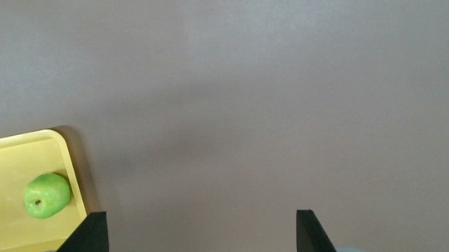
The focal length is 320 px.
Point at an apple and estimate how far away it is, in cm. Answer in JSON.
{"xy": [46, 195], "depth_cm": 58.5}
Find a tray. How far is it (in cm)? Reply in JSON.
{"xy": [6, 152], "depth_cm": 64.2}
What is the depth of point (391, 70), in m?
0.599
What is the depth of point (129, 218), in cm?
66.3
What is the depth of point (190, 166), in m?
0.641
